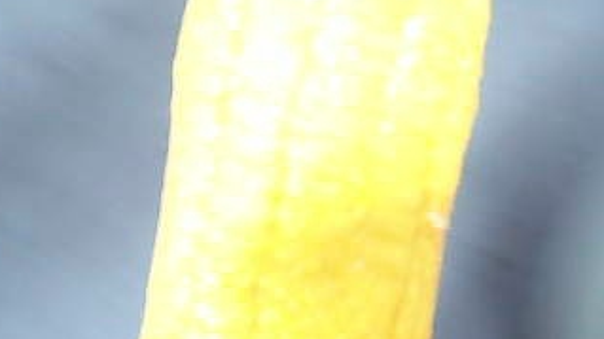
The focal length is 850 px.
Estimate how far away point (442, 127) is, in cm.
10.0
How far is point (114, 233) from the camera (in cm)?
32.9
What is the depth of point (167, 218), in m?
0.100
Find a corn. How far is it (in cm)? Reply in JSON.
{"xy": [302, 277], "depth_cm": 9.4}
